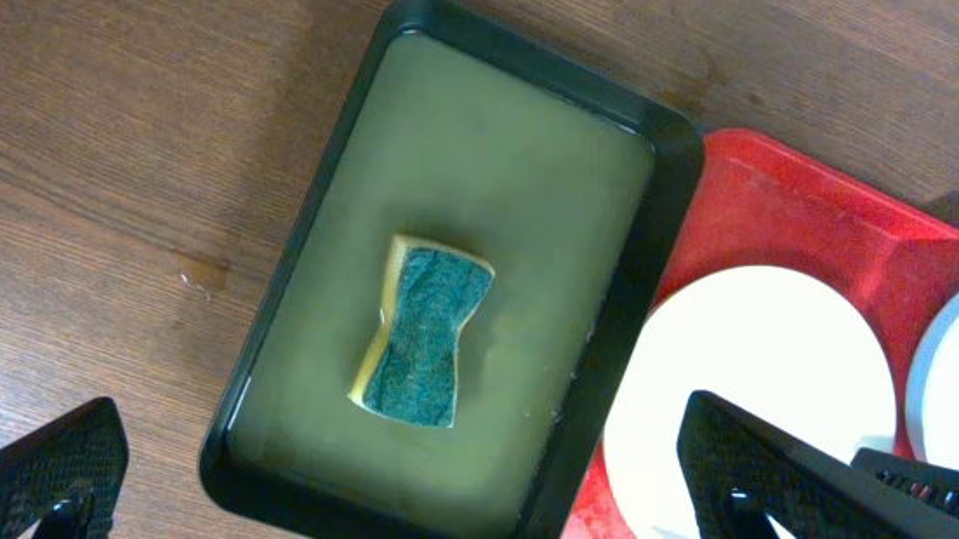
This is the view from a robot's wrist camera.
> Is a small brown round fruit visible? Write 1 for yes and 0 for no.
0
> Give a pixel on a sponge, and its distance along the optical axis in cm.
(426, 336), 29 centimetres
